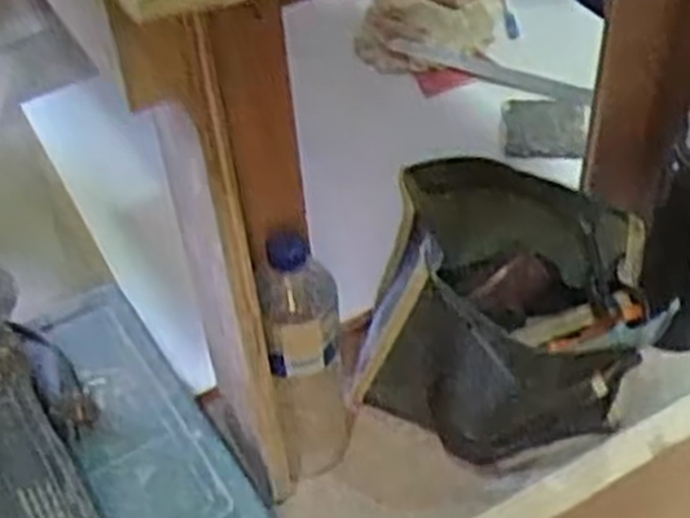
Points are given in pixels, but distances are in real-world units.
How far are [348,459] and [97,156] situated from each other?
1.801ft

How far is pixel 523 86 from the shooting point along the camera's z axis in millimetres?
1266

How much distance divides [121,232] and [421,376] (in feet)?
1.409

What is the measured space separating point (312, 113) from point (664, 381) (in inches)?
22.58

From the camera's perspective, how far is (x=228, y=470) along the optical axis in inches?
30.84

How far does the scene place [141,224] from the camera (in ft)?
3.859

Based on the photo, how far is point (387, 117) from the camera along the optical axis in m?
1.300

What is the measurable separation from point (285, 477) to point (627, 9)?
0.531 m

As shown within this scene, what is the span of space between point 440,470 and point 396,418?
66 mm

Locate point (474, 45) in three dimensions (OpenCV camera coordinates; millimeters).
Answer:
(174, -286, 1309)

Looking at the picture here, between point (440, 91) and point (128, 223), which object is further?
point (440, 91)

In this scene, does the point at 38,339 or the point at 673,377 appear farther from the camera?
the point at 673,377

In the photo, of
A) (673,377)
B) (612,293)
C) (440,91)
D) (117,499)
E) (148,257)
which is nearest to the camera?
(117,499)

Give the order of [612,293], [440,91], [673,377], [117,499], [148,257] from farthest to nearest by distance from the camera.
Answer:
[440,91] > [148,257] > [673,377] > [612,293] > [117,499]

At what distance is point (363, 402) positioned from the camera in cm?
96.0

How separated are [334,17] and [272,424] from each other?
629mm

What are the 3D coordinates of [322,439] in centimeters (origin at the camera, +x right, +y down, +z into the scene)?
(-2.0, 16.9, 91.4)

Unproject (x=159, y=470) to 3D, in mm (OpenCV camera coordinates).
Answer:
(-148, 170, 789)

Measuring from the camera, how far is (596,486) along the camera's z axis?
845 mm

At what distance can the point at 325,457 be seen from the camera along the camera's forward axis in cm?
91.0

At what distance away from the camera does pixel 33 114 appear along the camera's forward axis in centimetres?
130.4

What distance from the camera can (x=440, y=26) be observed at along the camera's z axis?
1.338 m

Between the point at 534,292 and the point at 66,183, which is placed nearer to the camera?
the point at 534,292
